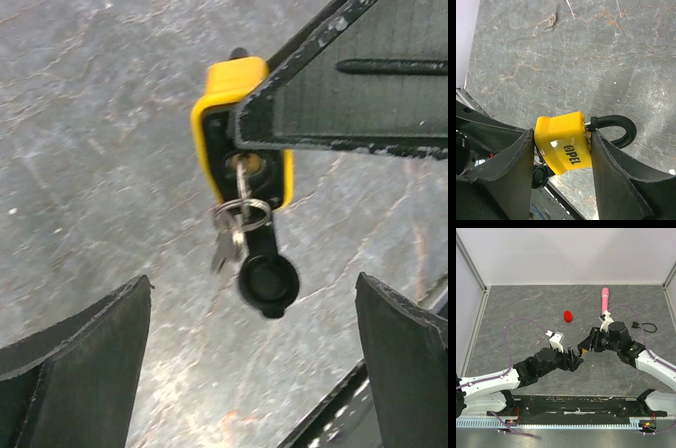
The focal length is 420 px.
1. Estimate the straight-line distance from the gripper tips to the padlock at [216, 117]. Give it in centimetres.
5.9
2. Looking at the image, how far left or right of the fingertips is the thin silvery key at [241, 179]? Give it in centimetres. Positive means left.
0.4
3. Robot, how far forward along the gripper's pointing direction is the thin silvery key at [241, 179] from your fingertips? Give it in centimetres.
2.0
